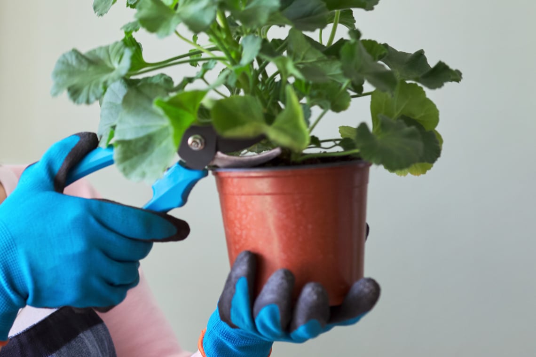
Prompt: Give me the width of the terracotta-colored pot at pixel (298, 221), please.
A. 11 inches
B. 5 inches
C. 7 inches
D. 15 inches
Response: B.

Prompt: Give me the width of the pruning shears, please.
A. 2 inches
B. 1 inch
Response: A.

Prompt: From the plant stem at pixel (174, 64), how far is the pruning shears at pixel (187, 165)?
A. 2 inches
B. 3 inches
C. 5 inches
Response: B.

Prompt: Depth estimate for the pruning shears, please.
A. 110 inches
B. 52 inches
C. 12 inches
D. 25 inches
Response: D.

